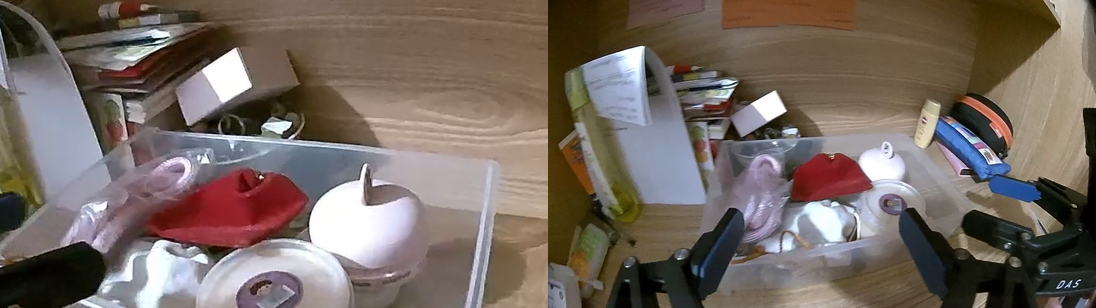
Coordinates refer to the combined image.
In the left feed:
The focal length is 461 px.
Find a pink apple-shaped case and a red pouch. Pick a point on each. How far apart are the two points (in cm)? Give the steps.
Pink apple-shaped case: pixel (369, 219), depth ≈ 21.9 cm
Red pouch: pixel (235, 201), depth ≈ 24.7 cm
Gap in the image plane ≈ 7.1 cm
Depth gap = 24.7 − 21.9 = 2.8 cm
Total distance = √(gap in the image plane² + depth gap²) = √(7.1² + 2.8²) = 7.6 cm
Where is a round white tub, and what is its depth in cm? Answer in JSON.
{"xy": [276, 301], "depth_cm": 19.0}
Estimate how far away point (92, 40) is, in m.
0.336
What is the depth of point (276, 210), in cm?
24.4
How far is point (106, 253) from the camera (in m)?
0.234
